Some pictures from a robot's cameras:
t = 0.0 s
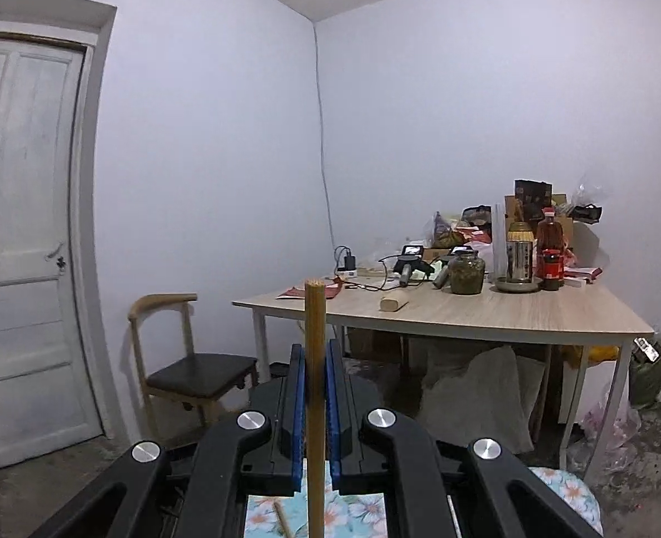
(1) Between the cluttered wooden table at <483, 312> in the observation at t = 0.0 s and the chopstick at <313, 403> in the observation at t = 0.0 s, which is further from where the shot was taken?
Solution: The cluttered wooden table
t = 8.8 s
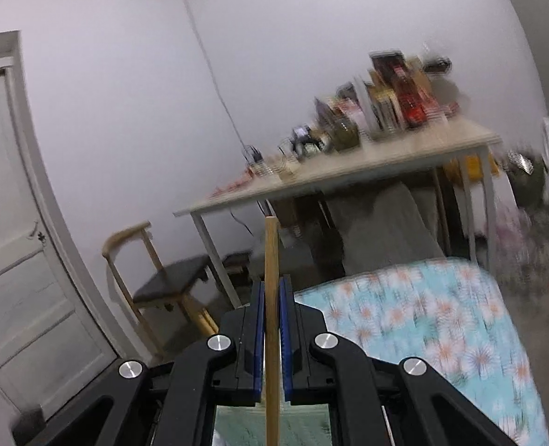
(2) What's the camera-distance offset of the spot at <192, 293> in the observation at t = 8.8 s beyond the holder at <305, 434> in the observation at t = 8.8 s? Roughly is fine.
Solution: Roughly 1.56 m
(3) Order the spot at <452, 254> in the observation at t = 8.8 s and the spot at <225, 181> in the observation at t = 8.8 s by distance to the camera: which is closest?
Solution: The spot at <452, 254> in the observation at t = 8.8 s
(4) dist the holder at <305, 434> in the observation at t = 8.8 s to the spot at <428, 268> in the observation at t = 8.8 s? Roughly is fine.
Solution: Roughly 0.44 m
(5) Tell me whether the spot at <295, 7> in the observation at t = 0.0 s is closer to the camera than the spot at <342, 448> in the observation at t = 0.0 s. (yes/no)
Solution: No
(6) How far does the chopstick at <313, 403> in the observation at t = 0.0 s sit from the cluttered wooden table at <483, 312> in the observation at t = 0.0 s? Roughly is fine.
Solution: Roughly 0.81 m
